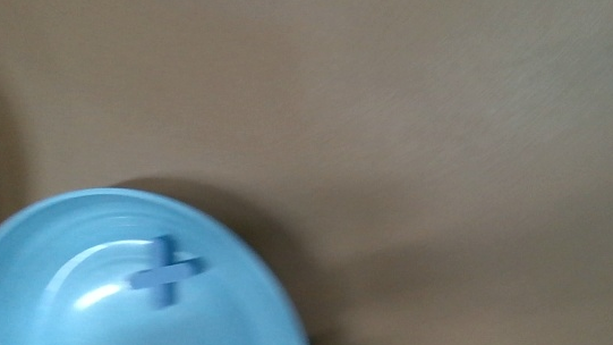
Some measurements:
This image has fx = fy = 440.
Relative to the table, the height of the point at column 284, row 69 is 0.0 centimeters.
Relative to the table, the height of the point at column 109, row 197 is 2.2 centimeters.
